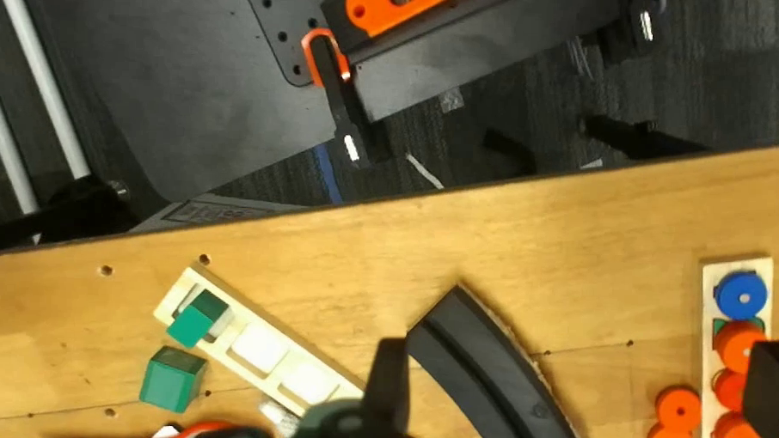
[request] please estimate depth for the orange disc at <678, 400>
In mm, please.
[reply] 523 millimeters
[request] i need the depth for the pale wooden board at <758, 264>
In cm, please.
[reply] 48.7 centimeters
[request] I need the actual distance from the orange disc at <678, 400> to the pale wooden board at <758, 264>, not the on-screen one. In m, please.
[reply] 0.127 meters
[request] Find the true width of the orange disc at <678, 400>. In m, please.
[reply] 0.036 meters
